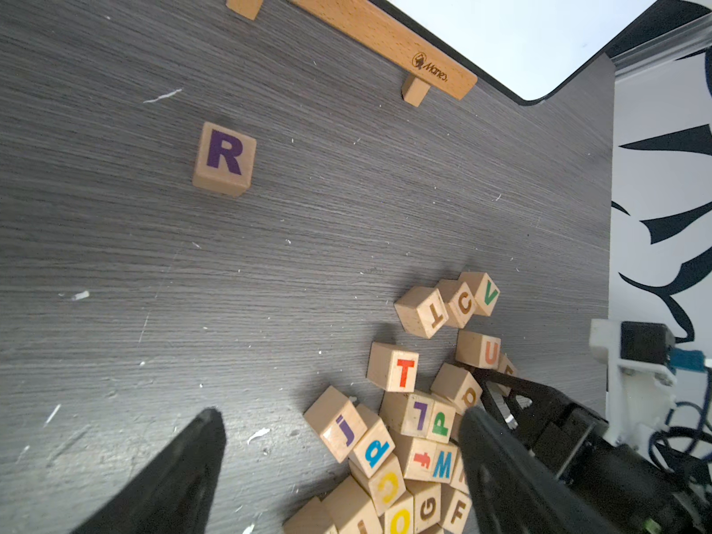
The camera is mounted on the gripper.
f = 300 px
- I'd like to know the distance between the point at x=220, y=437 and the point at x=115, y=176. (Unit: inches)
- That's roughly 5.9 inches.
- From this vantage point, how far off is the point at x=277, y=146 in inches?
- Close to 8.4 inches.
- Out of the point at x=220, y=437 and the point at x=193, y=92, which one is the farther away?
- That's the point at x=193, y=92.
- How far does the camera sit from the point at x=379, y=285 in inches?
- It's 10.4 inches away.
- Depth-wise, which is further back, the point at x=115, y=176 or the point at x=571, y=293?
- The point at x=571, y=293 is deeper.
